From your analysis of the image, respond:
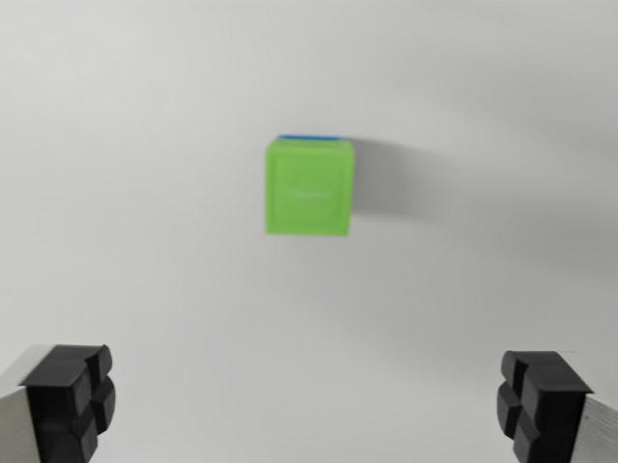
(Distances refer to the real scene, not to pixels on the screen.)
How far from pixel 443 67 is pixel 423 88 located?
0.02 m

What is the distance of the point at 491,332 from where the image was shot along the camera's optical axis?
44.0cm

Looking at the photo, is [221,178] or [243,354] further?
[243,354]

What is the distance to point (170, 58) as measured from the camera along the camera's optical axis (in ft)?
1.23

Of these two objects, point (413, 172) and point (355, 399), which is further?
point (355, 399)

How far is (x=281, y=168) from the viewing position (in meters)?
0.29

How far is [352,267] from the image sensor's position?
42.3 centimetres

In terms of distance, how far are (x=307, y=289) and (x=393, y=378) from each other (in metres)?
0.12

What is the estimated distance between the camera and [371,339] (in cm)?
44.2

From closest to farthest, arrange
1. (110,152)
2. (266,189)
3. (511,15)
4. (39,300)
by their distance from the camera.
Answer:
(266,189) < (511,15) < (110,152) < (39,300)

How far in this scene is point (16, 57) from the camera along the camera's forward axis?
14.81 inches

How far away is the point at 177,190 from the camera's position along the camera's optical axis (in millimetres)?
405

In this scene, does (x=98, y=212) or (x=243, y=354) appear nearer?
(x=98, y=212)

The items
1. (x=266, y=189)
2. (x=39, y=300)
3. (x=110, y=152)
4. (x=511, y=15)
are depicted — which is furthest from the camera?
(x=39, y=300)

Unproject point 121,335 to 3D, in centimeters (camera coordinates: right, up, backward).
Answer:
(-17.6, -9.2, -44.2)

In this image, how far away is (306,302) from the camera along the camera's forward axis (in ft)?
1.42

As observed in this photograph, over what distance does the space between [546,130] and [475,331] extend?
181 mm

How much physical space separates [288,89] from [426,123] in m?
0.11

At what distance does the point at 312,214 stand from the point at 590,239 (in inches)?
10.20

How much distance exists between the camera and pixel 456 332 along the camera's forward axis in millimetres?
440

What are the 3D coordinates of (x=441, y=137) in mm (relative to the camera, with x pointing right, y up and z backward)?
(100, 77, -391)

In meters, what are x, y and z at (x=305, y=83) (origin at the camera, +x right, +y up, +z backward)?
(-0.009, 0.117, -0.381)

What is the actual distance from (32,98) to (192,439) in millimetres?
333
